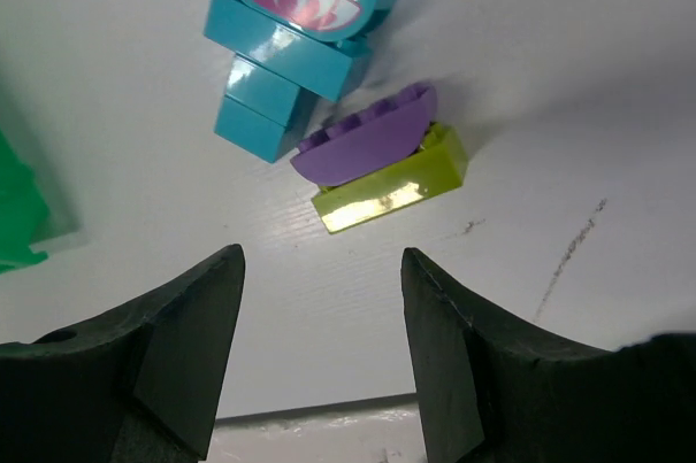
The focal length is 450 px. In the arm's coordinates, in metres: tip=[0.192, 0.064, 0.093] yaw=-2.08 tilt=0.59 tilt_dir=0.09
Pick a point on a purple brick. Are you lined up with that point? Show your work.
Purple brick: pixel (368, 136)
Going straight down, the gripper lands at: (367, 202)
Error right in the picture ≈ 0.001 m
Error up in the picture ≈ 0.029 m
Picture right, in the arm's axes = (cos(yaw), sin(yaw)) = (cos(-2.08), sin(-2.08)) = (-0.487, -0.873)
Picture up, in the arm's axes = (-sin(yaw), cos(yaw)) = (0.873, -0.487)
Move = error right × picture right + error up × picture up = 0.001 × (-0.487, -0.873) + 0.029 × (0.873, -0.487) = (0.025, -0.015) m
New position = tip + move = (0.192, 0.064) + (0.025, -0.015) = (0.217, 0.049) m
Distance to move = √(0.025² + (-0.015)²) = 0.029 m
Lined up (within 0.02 m)? 0.029 ≥ 0.02, so no
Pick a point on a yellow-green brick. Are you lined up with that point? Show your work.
Yellow-green brick: pixel (397, 187)
Going straight down, the gripper lands at: (367, 202)
Error right in the picture ≈ 0.013 m
Error up in the picture ≈ 0.008 m
Picture right, in the arm's axes = (cos(yaw), sin(yaw)) = (cos(-2.08), sin(-2.08)) = (-0.487, -0.873)
Picture up, in the arm's axes = (-sin(yaw), cos(yaw)) = (0.873, -0.487)
Move = error right × picture right + error up × picture up = 0.013 × (-0.487, -0.873) + 0.008 × (0.873, -0.487) = (0.001, -0.015) m
New position = tip + move = (0.192, 0.064) + (0.001, -0.015) = (0.193, 0.049) m
Distance to move = √(0.001² + (-0.015)²) = 0.015 m
Lined up (within 0.02 m)? 0.015 < 0.02, so yes
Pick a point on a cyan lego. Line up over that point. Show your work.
Cyan lego: pixel (293, 15)
Going straight down, the gripper lands at: (367, 202)
Error right in the picture ≈ -0.029 m
Error up in the picture ≈ 0.074 m
Picture right, in the arm's axes = (cos(yaw), sin(yaw)) = (cos(-2.08), sin(-2.08)) = (-0.487, -0.873)
Picture up, in the arm's axes = (-sin(yaw), cos(yaw)) = (0.873, -0.487)
Move = error right × picture right + error up × picture up = -0.029 × (-0.487, -0.873) + 0.074 × (0.873, -0.487) = (0.079, -0.011) m
New position = tip + move = (0.192, 0.064) + (0.079, -0.011) = (0.271, 0.053) m
Distance to move = √(0.079² + (-0.011)²) = 0.080 m
Lined up before moving (within 0.02 m)? 0.080 ≥ 0.02, so no
